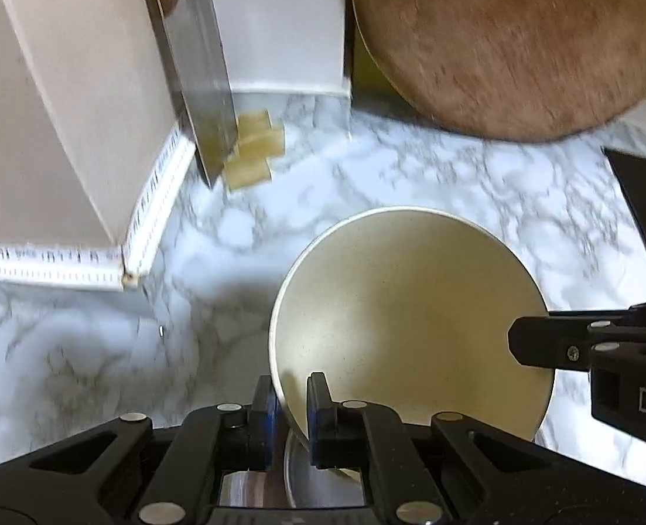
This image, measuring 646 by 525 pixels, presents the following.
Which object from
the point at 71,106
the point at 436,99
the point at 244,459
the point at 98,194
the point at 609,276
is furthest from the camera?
the point at 436,99

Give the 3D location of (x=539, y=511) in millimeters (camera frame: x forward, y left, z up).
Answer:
(56, -35, -39)

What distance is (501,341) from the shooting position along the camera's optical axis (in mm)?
182

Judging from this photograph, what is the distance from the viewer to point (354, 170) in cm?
44.6

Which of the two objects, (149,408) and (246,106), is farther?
(246,106)

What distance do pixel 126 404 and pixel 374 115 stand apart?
0.411 metres

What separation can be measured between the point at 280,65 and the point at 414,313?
1.076ft

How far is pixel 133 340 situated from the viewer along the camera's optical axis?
0.325m

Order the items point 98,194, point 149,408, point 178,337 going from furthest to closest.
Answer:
point 178,337 > point 149,408 > point 98,194

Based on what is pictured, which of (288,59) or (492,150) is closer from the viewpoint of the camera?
(288,59)

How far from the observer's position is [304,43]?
15.79 inches

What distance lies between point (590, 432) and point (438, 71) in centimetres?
36.5

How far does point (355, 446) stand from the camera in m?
0.098

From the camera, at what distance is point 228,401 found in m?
0.301

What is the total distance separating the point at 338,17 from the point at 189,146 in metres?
0.189

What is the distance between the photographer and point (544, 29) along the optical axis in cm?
35.5

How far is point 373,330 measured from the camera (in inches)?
7.93

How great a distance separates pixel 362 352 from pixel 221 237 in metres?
0.229

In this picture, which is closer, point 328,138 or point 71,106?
point 71,106

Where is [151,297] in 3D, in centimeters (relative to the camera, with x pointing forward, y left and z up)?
(31.4, 12.9, -2.6)

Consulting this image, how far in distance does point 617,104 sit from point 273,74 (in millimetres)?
404

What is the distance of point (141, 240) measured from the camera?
1.019ft

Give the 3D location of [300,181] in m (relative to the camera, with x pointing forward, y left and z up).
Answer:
(0.434, 0.022, 0.080)
